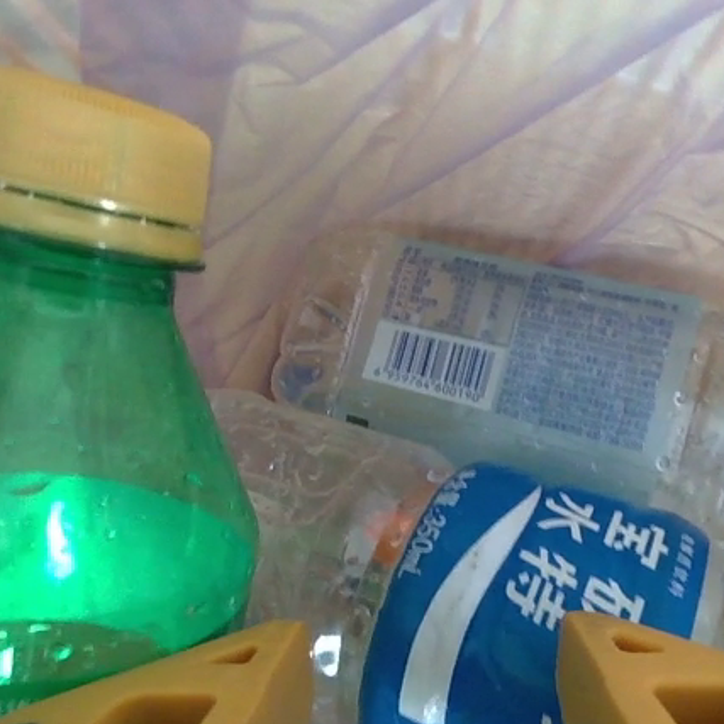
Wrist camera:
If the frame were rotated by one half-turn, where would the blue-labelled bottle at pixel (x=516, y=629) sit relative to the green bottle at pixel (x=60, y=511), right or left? left
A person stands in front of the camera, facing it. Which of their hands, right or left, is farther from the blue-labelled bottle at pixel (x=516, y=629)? right
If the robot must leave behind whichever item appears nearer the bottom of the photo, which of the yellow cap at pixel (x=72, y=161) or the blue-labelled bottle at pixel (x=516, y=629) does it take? the yellow cap
